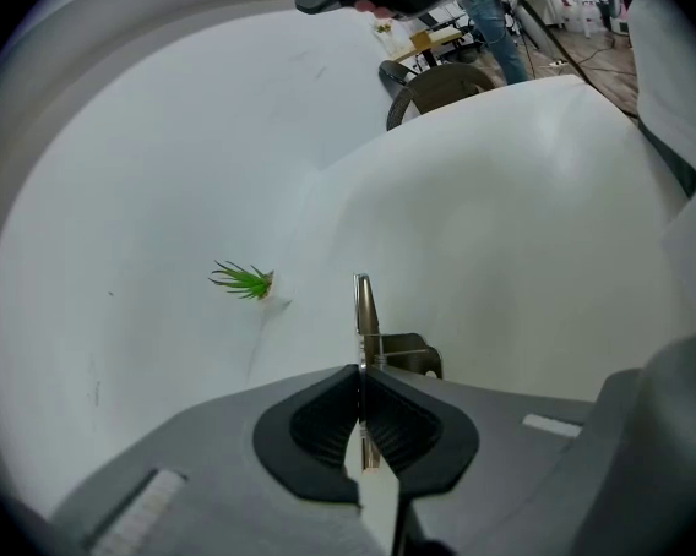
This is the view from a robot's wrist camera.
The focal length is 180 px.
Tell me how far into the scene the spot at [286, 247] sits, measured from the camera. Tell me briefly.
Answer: Depth: 41.2 centimetres.
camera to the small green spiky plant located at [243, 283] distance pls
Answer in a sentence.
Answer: I'd estimate 27.3 centimetres.
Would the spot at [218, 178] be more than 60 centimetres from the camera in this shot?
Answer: no
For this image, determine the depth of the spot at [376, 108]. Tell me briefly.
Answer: 73.9 centimetres from the camera.
